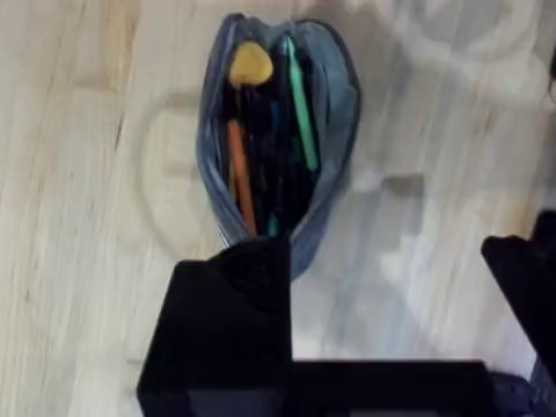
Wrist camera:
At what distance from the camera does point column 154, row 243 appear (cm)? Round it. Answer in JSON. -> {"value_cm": 40}
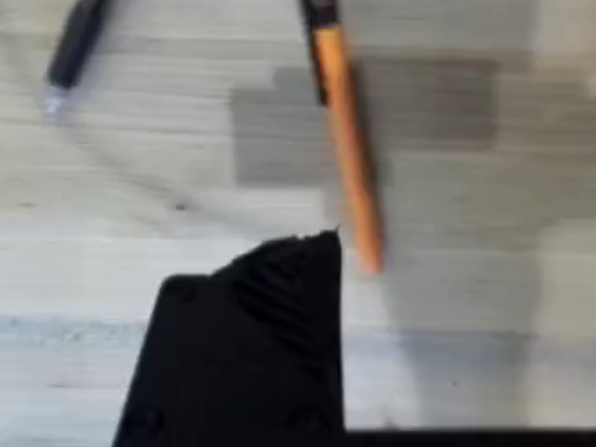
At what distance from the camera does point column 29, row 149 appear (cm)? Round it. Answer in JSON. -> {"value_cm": 29}
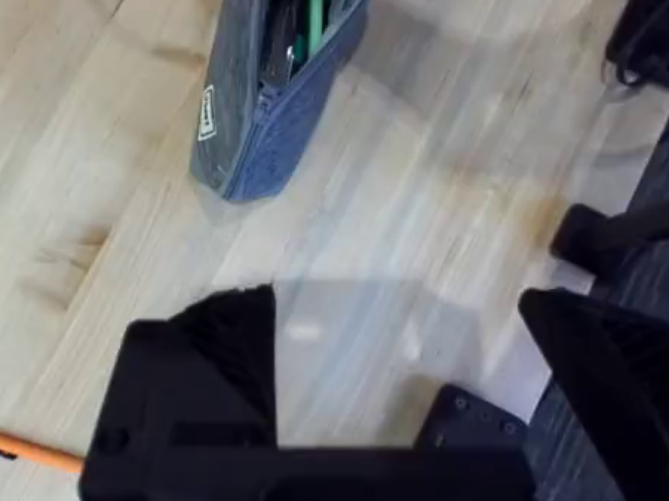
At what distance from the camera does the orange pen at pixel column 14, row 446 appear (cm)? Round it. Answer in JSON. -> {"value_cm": 38}
